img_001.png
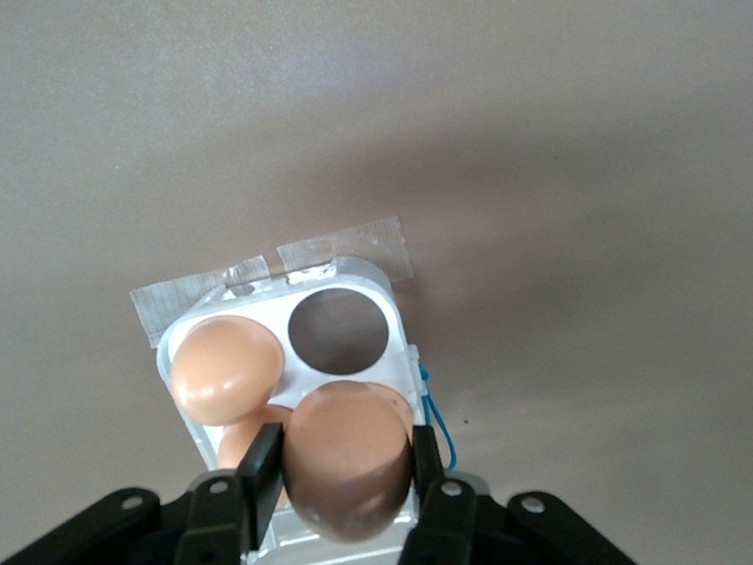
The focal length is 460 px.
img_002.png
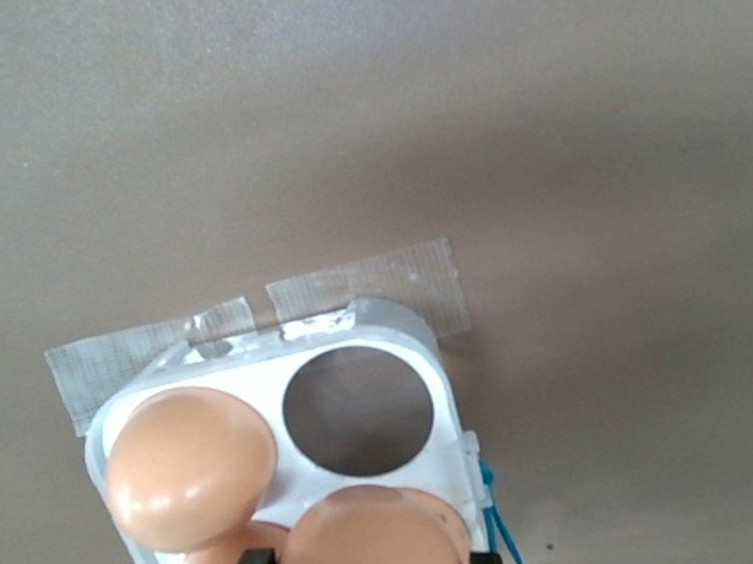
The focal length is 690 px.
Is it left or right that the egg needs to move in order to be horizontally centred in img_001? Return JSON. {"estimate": "right"}
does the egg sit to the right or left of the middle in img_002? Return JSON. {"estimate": "left"}
